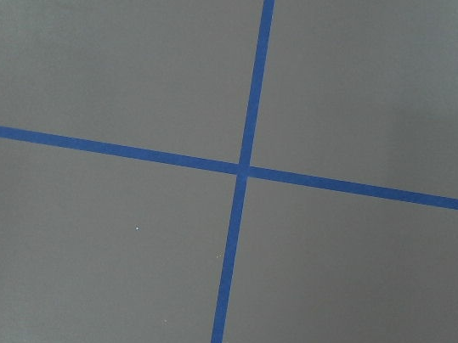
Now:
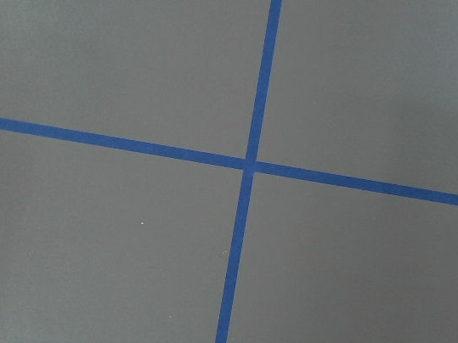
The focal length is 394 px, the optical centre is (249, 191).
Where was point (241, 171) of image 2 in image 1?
[235, 176]
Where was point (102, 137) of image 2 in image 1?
[97, 143]
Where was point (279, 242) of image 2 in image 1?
[272, 246]
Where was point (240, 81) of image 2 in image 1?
[233, 88]
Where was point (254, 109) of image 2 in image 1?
[247, 114]
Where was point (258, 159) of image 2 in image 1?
[252, 164]
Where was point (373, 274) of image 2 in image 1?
[366, 277]
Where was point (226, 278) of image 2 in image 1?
[221, 282]
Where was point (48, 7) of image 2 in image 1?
[43, 16]
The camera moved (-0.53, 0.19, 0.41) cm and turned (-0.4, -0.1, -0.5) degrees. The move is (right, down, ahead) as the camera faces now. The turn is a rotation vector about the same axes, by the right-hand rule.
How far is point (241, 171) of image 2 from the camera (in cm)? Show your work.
In image 1: (235, 176)
Lens distortion: small
Corrected for the turn = (235, 176) rotated by (0.4, 0.1, 0.5) degrees = (236, 173)
Parallax in x = 236 - 241 = -5 px, too small to triangulate
Depth by eye: about 35.1 cm
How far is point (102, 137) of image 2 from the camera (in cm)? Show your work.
In image 1: (97, 143)
Lens distortion: small
Corrected for the turn = (97, 143) rotated by (0.4, 0.1, 0.5) degrees = (98, 139)
Parallax in x = 98 - 102 = -4 px, too small to triangulate
Depth by eye: about 34.5 cm
